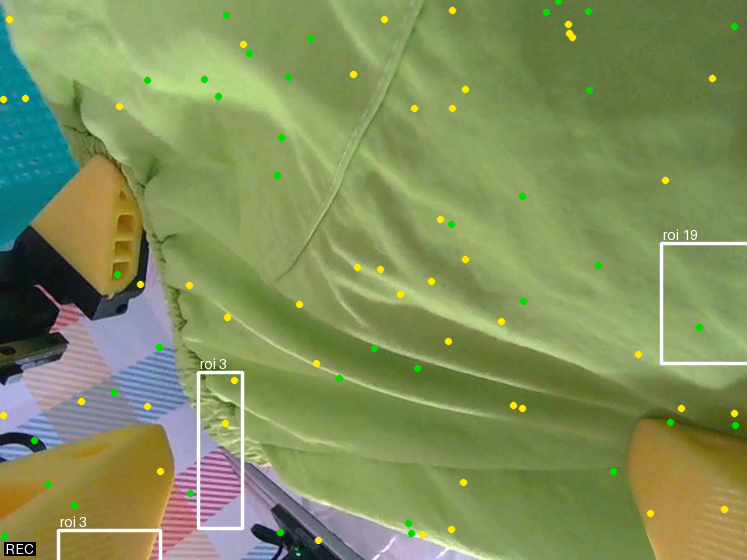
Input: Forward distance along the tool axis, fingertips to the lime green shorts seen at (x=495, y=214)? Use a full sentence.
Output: Along the tool axis, the lime green shorts seen at (x=495, y=214) sit beyond the tool tip by 0.021 m.
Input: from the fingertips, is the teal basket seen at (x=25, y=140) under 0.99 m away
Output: Yep.
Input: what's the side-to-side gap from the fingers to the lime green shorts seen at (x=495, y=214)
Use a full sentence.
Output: The lateral shift required before the jaws line up with the lime green shorts seen at (x=495, y=214) is 0.019 m right.
